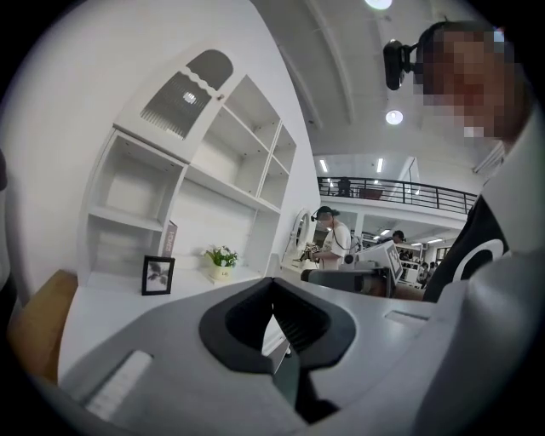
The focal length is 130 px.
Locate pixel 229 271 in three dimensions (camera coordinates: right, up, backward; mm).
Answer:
(-247, -322, -687)

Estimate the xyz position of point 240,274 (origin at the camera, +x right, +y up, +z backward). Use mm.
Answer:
(-215, -401, -812)

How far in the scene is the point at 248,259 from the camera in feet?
3.358

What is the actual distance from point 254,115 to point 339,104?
15.496ft

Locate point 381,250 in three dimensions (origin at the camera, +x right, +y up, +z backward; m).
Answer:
(0.179, -0.058, -0.170)

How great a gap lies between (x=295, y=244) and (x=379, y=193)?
379.7cm

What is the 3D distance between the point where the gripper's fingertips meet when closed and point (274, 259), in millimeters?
1403

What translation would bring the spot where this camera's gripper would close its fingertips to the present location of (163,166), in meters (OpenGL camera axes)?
(-0.475, 0.264, -0.322)

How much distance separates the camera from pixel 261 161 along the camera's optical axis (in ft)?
2.563

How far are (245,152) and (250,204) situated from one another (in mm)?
372

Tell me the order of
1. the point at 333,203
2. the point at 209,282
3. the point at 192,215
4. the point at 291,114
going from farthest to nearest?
the point at 333,203, the point at 291,114, the point at 192,215, the point at 209,282

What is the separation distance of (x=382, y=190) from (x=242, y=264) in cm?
482.4

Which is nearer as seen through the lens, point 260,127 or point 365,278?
point 365,278

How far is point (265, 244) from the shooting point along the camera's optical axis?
3.183ft

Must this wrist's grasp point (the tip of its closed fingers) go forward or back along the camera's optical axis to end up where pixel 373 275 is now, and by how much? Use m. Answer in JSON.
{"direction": "forward", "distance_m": 0.032}

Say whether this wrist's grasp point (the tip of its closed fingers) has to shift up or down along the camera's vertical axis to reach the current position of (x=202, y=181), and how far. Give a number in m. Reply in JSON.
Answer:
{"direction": "up", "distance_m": 0.231}

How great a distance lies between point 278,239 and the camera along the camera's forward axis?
4.919 ft

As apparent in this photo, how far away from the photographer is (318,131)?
4521mm

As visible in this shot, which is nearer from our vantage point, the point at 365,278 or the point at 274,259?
the point at 365,278

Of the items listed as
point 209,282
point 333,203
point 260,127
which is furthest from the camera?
point 333,203

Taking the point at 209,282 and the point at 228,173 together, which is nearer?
the point at 209,282

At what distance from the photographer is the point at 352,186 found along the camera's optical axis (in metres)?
4.199

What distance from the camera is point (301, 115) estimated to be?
160.1cm

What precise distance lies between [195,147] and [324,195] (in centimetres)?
471.3

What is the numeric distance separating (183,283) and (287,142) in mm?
1231

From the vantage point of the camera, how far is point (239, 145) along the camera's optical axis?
0.759m

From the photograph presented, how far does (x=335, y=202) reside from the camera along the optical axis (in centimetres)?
412.5
